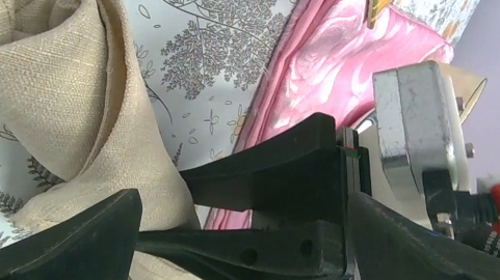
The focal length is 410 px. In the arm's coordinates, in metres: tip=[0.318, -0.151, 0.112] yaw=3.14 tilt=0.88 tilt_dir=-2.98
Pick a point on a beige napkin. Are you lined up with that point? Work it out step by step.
Beige napkin: pixel (33, 27)
Spot straight below the gripper: (145, 135)
Error right in the picture ≈ -0.017 m
Error up in the picture ≈ 0.047 m
Picture right, in the arm's axes = (cos(yaw), sin(yaw)) = (cos(3.14), sin(3.14)) = (-1.000, 0.002)
Picture up, in the arm's axes = (-sin(yaw), cos(yaw)) = (-0.002, -1.000)
Move = error right × picture right + error up × picture up = -0.017 × (-1.000, 0.002) + 0.047 × (-0.002, -1.000) = (0.017, -0.047) m
Goal = tip + move = (0.318, -0.151) + (0.017, -0.047) = (0.335, -0.198) m
Distance to move = √(0.017² + (-0.047)²) = 0.050 m
Lined up (within 0.02 m)? 0.050 ≥ 0.02, so no
